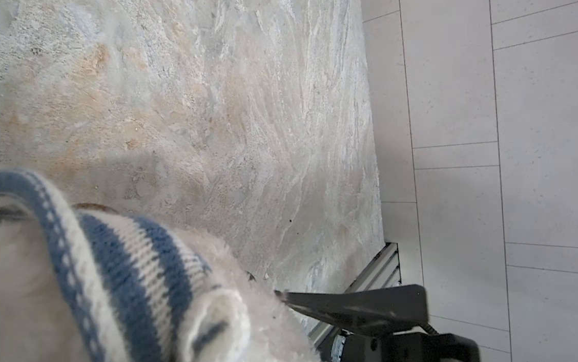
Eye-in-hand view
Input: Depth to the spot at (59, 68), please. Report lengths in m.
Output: 0.186 m
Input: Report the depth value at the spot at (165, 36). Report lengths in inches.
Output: 10.4 in
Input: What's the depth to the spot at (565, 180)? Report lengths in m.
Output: 0.667 m
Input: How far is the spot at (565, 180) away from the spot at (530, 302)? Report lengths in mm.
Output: 203 mm
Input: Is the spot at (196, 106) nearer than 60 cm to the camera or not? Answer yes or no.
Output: yes
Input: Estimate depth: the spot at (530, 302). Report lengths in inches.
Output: 28.6 in
